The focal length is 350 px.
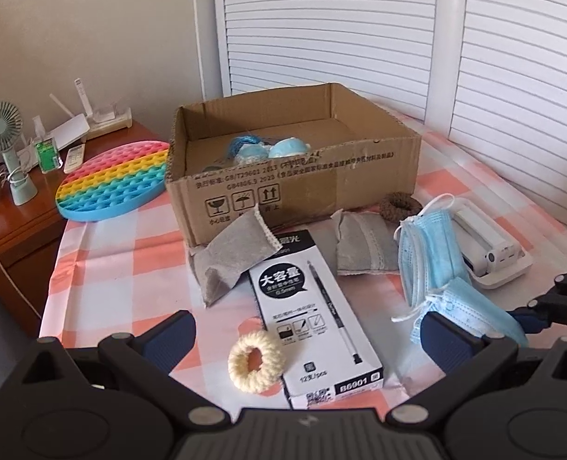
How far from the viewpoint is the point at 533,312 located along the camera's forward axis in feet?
0.579

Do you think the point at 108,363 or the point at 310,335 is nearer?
the point at 108,363

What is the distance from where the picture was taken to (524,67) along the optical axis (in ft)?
1.210

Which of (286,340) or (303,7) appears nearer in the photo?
(286,340)

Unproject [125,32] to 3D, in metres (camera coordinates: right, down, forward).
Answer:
(-0.465, -0.565, 0.804)

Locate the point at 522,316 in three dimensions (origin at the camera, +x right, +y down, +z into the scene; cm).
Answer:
(15.6, 5.7, 18.3)

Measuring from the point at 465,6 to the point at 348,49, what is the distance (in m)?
0.296

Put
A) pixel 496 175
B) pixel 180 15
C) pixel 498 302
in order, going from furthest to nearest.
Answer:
pixel 180 15
pixel 496 175
pixel 498 302

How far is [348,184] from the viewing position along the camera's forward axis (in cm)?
33.8

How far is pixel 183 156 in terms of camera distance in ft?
1.396

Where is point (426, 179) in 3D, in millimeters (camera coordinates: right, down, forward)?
(180, -64, 408)

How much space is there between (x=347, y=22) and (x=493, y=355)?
71.4 centimetres

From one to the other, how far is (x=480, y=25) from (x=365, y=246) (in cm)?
40.2

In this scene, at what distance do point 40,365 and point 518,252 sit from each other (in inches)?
13.91

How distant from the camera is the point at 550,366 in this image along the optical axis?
6.1cm

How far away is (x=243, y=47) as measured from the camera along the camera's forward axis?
0.909 m

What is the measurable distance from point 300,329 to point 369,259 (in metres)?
0.093

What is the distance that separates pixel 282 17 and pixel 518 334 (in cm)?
83.3

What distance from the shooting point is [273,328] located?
23.7 cm

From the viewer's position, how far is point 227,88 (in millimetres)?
1071

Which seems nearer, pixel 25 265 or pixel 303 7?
pixel 25 265

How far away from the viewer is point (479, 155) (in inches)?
19.69

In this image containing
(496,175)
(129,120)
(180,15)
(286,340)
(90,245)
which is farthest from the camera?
(180,15)
